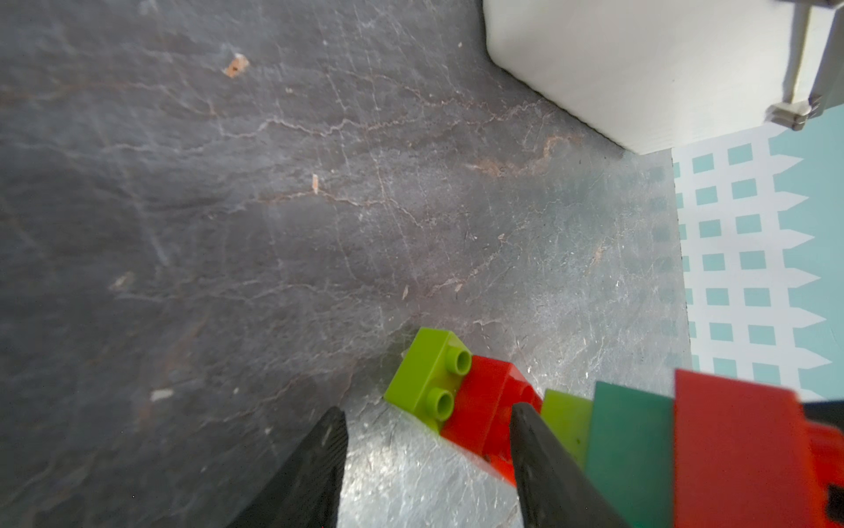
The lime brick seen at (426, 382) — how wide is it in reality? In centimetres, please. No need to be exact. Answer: 2 cm.
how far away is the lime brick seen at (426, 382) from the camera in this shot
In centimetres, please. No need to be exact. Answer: 11 cm.
